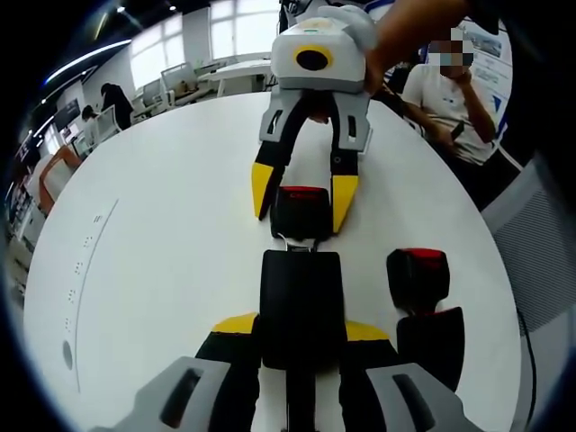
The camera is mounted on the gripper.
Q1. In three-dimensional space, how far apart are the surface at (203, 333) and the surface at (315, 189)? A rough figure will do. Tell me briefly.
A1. The surface at (203, 333) and the surface at (315, 189) are 15 cm apart.

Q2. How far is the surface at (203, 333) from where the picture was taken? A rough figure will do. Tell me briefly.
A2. The distance from the camera to the surface at (203, 333) is 11 cm.

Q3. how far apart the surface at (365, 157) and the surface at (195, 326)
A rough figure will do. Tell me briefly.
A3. Taking depth into account, the surface at (365, 157) and the surface at (195, 326) are 28 cm apart.

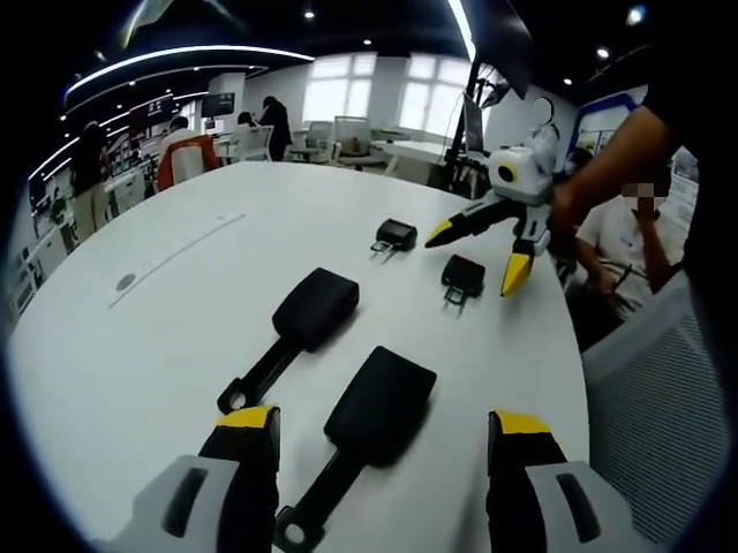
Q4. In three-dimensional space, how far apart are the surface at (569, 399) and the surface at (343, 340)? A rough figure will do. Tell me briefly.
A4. The surface at (569, 399) and the surface at (343, 340) are 23 cm apart.

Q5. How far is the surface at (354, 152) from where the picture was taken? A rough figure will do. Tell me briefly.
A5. The distance from the camera to the surface at (354, 152) is 230 cm.

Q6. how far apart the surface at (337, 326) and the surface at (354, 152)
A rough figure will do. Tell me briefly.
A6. Taking depth into account, the surface at (337, 326) and the surface at (354, 152) are 263 cm apart.

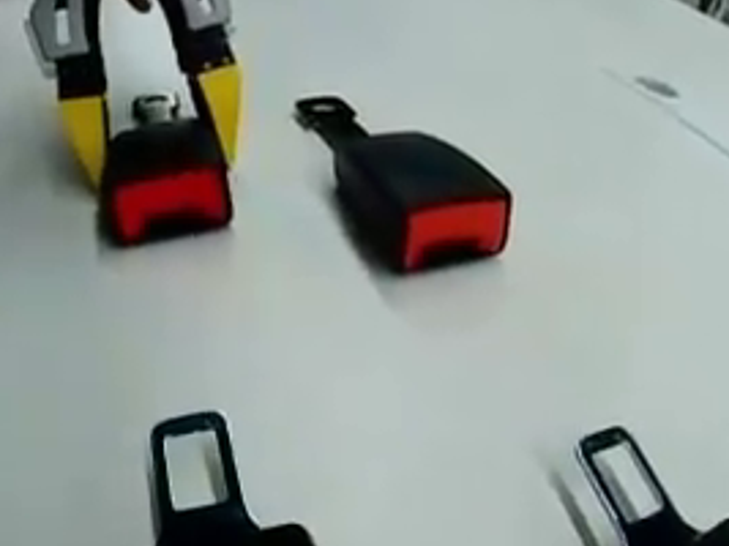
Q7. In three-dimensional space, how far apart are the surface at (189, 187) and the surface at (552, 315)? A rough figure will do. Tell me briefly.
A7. The surface at (189, 187) and the surface at (552, 315) are 15 cm apart.

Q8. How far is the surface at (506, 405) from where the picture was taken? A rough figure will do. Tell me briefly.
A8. The distance from the camera to the surface at (506, 405) is 18 cm.

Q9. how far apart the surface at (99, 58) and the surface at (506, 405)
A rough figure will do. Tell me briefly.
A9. Taking depth into account, the surface at (99, 58) and the surface at (506, 405) are 23 cm apart.

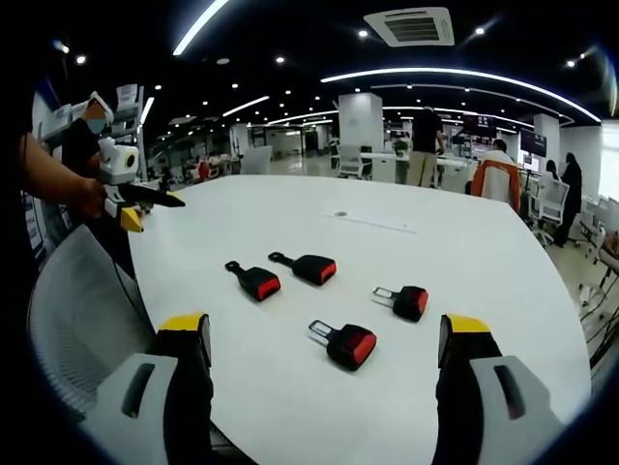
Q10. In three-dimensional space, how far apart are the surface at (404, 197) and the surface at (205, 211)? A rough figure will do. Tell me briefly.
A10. The surface at (404, 197) and the surface at (205, 211) are 94 cm apart.

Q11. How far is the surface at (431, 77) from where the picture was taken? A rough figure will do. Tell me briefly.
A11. The distance from the camera to the surface at (431, 77) is 317 cm.

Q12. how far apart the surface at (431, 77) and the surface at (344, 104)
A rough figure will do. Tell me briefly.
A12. Taking depth into account, the surface at (431, 77) and the surface at (344, 104) are 239 cm apart.

